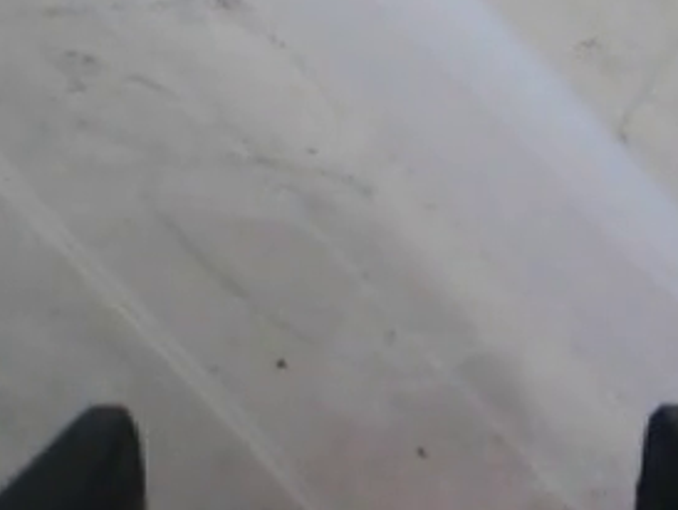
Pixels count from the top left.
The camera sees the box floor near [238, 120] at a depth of 16.9 cm.
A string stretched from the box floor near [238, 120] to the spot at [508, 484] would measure 6.2 cm.
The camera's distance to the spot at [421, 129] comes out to 17.0 cm.
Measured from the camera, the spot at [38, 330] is 16.5 cm away.
